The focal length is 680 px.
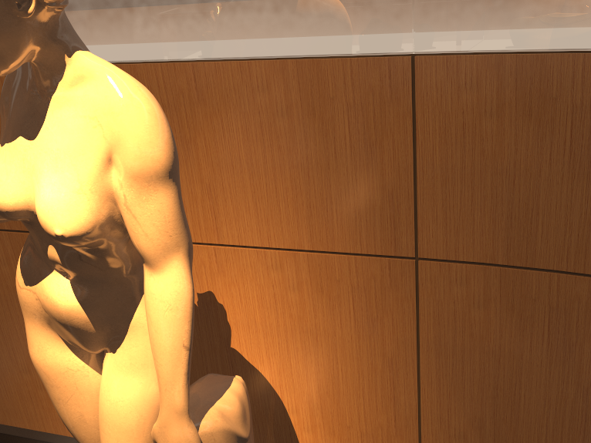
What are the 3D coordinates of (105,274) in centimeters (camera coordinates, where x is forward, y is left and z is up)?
(130, 36, -10)

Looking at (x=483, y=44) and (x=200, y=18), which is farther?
(x=200, y=18)

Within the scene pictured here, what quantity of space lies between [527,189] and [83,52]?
39.8 inches

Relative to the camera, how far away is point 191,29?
1.69 meters

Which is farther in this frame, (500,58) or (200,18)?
(200,18)

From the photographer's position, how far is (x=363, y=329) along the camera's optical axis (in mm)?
1887

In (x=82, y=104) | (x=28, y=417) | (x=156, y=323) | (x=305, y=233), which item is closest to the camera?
(x=82, y=104)

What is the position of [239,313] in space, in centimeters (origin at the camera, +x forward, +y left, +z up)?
(200, 16, -27)

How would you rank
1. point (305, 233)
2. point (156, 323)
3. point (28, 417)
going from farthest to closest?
point (28, 417) > point (305, 233) > point (156, 323)

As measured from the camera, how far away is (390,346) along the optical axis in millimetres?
1881

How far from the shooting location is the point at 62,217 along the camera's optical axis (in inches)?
44.4

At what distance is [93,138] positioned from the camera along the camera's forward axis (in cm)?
112

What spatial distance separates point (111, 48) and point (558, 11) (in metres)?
1.09

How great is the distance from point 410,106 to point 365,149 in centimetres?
15

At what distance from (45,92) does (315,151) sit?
74 centimetres

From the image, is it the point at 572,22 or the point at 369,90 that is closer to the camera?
the point at 572,22

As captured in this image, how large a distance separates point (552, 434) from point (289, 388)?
2.44 feet

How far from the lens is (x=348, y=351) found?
1.93 metres

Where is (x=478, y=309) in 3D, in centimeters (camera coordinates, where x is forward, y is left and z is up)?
(174, -47, -22)

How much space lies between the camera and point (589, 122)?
4.78 feet

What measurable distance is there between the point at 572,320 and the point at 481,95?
593mm

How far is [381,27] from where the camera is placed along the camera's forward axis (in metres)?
1.54

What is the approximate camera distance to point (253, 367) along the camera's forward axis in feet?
6.80
